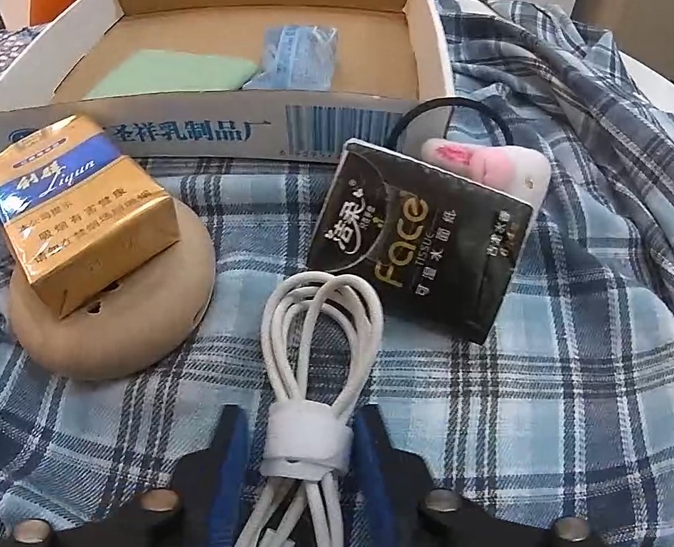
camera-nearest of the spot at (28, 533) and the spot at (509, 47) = The spot at (28, 533)
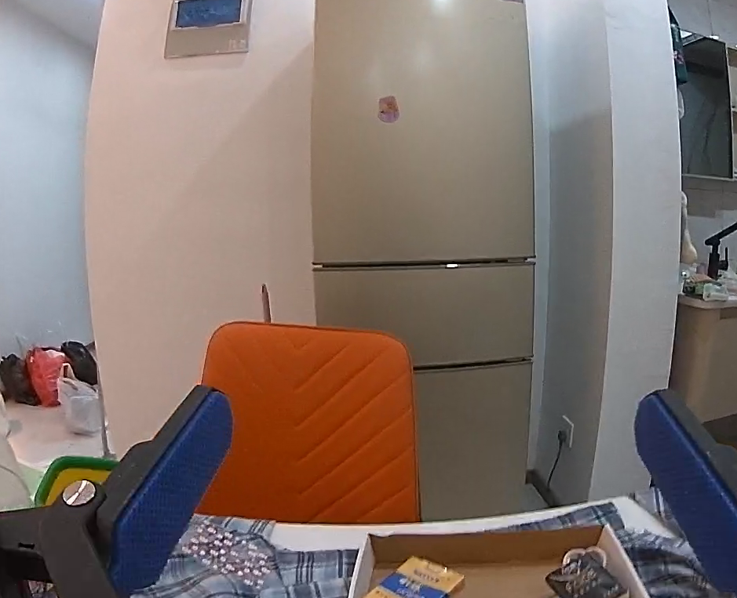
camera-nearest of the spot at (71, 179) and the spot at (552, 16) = The spot at (552, 16)
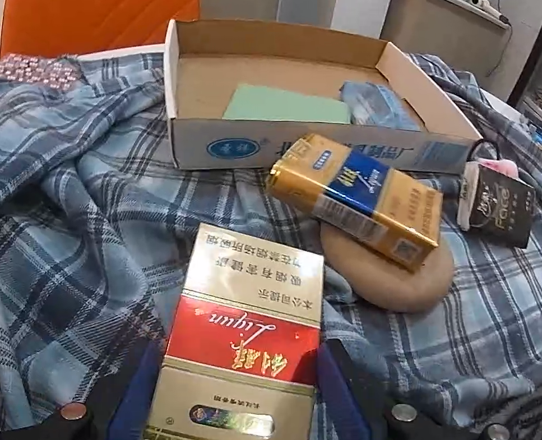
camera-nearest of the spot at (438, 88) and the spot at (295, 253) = The spot at (295, 253)
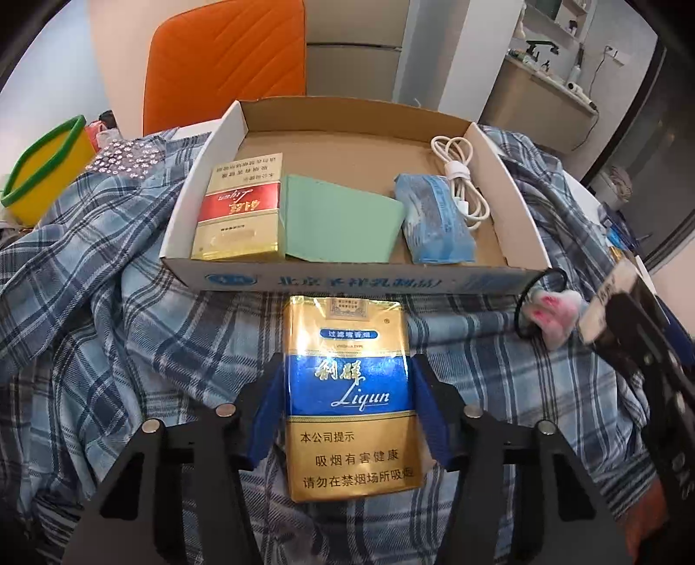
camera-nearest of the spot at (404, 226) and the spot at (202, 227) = The spot at (202, 227)
